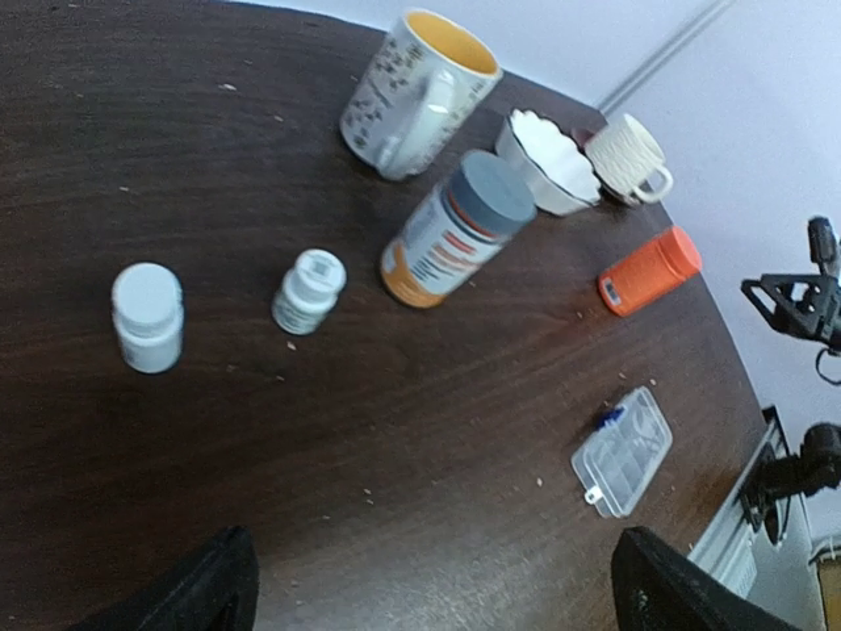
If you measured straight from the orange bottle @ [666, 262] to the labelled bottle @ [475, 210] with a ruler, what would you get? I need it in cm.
25.9cm.

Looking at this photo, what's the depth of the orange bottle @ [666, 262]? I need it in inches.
15.2in.

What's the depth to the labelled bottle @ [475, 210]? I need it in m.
0.229m.

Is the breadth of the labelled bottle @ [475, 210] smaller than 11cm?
Yep.

